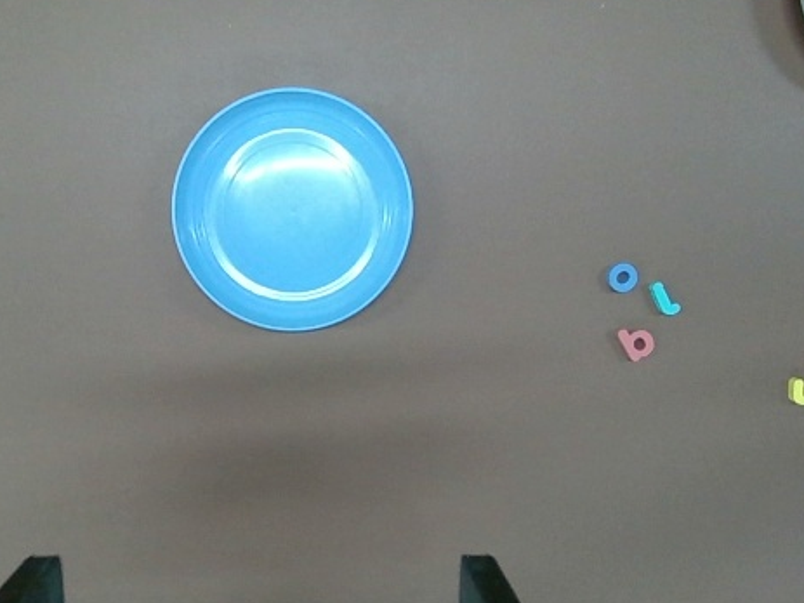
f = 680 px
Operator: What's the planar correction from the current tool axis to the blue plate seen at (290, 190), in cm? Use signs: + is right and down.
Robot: -0.3, -13.1
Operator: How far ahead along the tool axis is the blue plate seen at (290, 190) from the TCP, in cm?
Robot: 41.8
